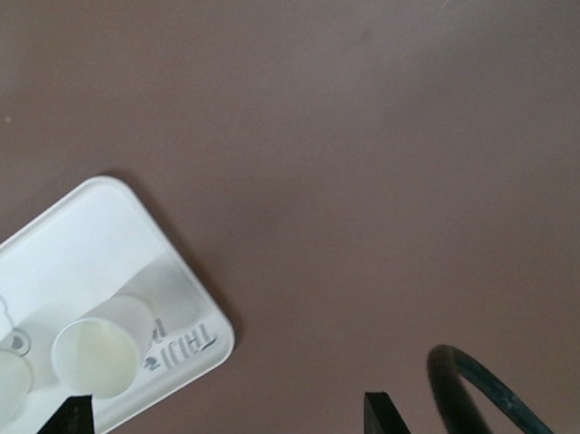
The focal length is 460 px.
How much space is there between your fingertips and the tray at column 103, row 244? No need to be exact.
Roughly 32cm
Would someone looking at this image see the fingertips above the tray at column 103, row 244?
No
